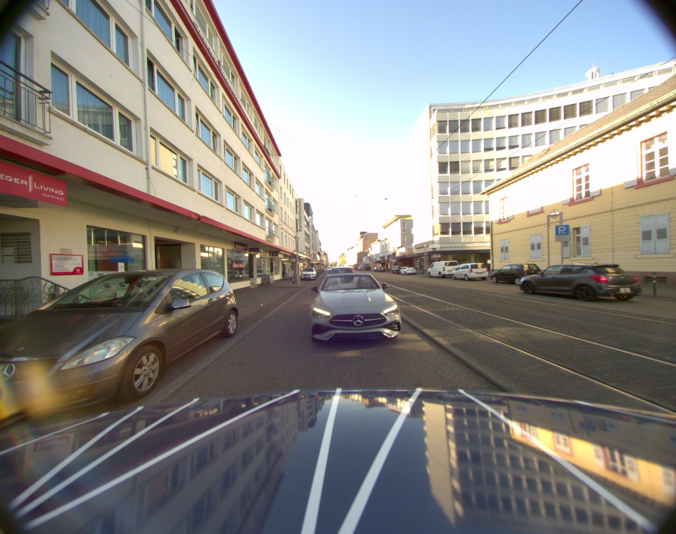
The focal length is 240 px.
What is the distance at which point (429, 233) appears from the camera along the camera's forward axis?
40.6m

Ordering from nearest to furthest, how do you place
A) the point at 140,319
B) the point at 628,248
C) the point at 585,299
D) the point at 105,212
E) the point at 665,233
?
the point at 140,319 → the point at 105,212 → the point at 585,299 → the point at 665,233 → the point at 628,248

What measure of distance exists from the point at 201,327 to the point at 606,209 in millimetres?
21584

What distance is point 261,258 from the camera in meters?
24.3

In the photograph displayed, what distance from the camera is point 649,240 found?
12418mm

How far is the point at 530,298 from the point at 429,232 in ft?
103

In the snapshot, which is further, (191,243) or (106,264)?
(191,243)

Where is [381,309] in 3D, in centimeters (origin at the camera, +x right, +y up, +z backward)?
(82, -79, -465)

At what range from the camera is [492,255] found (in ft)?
81.1

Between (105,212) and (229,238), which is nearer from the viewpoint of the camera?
(105,212)

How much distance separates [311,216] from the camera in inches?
2717

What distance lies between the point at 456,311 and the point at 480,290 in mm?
8235

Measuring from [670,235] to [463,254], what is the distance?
33.0 meters

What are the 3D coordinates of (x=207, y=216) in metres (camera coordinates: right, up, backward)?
(-6.84, 2.74, -12.30)

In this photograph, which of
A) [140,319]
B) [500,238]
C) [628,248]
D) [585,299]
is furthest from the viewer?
[500,238]

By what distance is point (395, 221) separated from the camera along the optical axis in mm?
67645

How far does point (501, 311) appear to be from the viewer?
25.1 ft

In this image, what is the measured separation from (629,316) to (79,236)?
1539 centimetres

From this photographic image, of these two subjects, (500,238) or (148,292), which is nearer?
(148,292)

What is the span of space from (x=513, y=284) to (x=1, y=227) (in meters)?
23.7

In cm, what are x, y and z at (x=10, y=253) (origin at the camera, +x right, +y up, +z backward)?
(-714, 35, -515)

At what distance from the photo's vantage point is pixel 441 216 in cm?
3724

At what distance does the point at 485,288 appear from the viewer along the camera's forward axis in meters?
15.7
